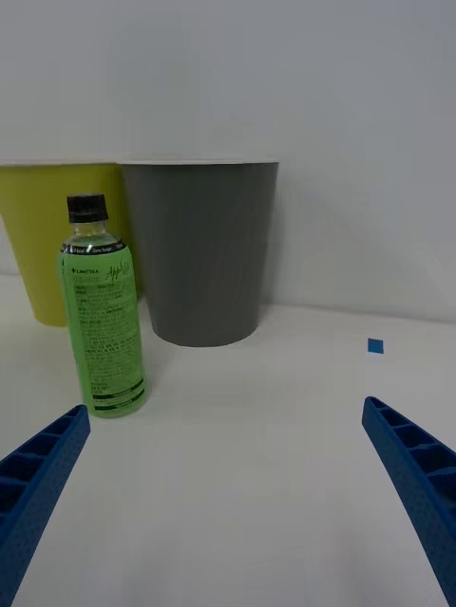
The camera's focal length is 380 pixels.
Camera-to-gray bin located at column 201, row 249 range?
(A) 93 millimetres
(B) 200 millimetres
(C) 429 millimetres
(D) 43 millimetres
C
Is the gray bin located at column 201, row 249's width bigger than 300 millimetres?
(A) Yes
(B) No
B
